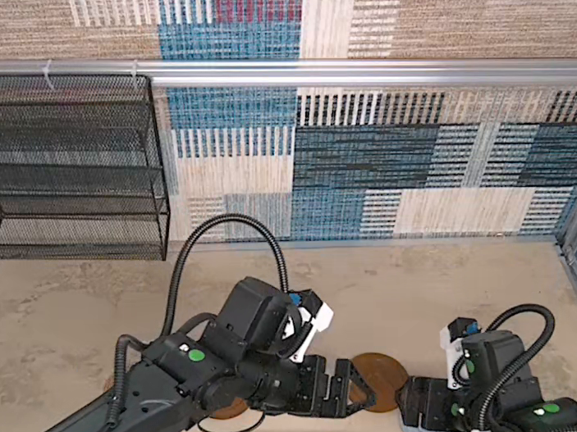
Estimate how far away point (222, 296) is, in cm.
115.9
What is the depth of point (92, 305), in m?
1.15
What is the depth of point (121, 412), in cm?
52.0
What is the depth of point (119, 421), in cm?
51.7
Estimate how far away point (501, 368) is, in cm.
66.9
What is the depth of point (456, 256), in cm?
120.9
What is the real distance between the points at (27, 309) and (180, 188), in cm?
35.8
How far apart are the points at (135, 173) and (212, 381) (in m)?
0.67
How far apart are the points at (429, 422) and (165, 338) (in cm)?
37.6
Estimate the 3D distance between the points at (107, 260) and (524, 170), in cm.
80.4
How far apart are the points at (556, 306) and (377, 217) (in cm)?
36.8
